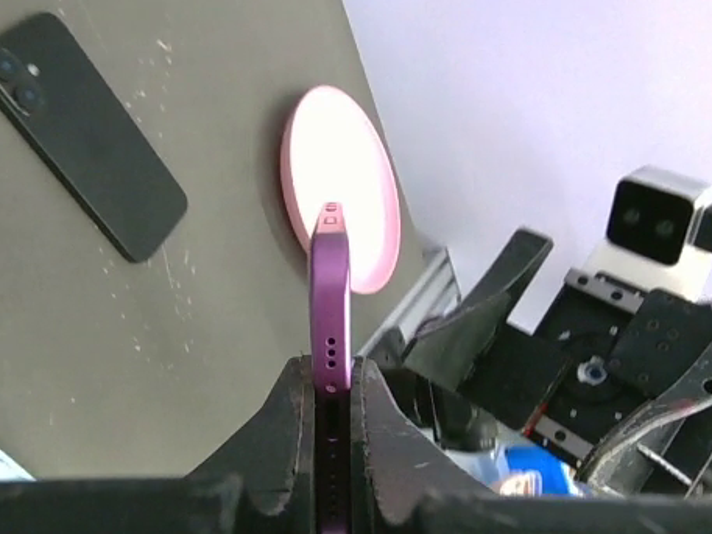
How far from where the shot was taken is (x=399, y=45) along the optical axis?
750mm

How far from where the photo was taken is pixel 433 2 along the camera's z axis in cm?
71.6

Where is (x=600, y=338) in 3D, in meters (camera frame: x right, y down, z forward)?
(0.128, 0.038, 0.322)

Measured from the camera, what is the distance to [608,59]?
66.9cm

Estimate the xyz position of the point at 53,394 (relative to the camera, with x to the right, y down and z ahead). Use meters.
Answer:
(-0.163, 0.069, 0.318)

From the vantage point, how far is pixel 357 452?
0.294ft

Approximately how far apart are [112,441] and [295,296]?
0.715 ft

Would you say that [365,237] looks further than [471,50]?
No

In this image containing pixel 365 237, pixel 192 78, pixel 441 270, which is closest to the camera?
pixel 192 78

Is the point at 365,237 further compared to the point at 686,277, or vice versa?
the point at 365,237

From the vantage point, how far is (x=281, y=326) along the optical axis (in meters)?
0.51

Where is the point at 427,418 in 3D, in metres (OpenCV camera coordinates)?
(0.063, 0.135, 0.539)

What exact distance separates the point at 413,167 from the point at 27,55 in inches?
21.15

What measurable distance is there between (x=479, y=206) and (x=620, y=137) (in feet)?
0.60

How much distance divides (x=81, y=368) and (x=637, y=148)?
620mm

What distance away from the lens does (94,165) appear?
1.189ft

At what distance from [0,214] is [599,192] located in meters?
0.63

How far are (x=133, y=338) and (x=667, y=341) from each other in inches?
11.75

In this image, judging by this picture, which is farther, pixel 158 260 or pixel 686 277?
pixel 158 260

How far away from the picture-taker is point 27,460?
0.30 m

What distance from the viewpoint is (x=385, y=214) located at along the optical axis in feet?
2.18

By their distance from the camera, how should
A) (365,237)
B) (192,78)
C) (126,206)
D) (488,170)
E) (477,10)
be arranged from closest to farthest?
(126,206) → (192,78) → (365,237) → (477,10) → (488,170)

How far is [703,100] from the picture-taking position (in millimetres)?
650
